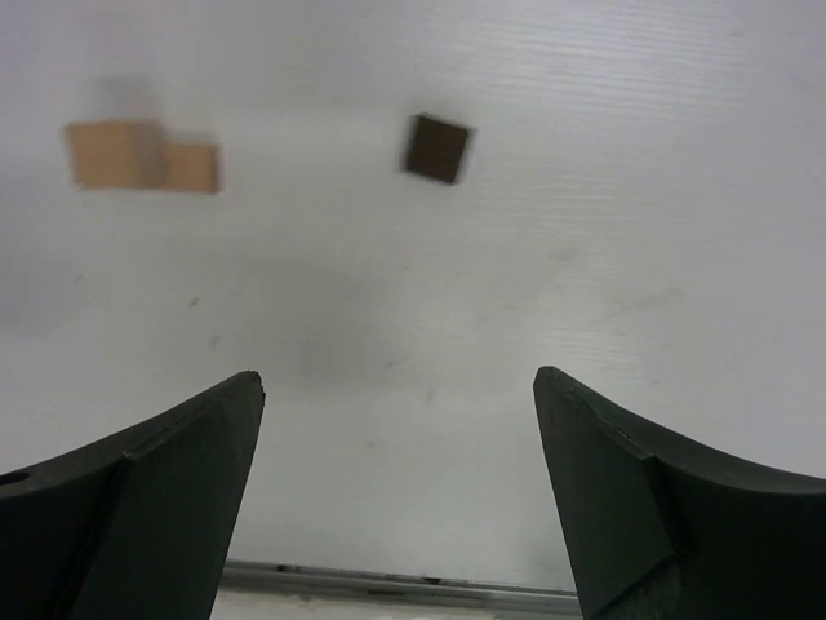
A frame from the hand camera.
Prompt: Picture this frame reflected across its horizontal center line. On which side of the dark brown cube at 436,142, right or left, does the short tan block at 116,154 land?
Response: Left

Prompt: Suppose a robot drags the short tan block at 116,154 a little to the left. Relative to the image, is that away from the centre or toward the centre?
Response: Away from the centre

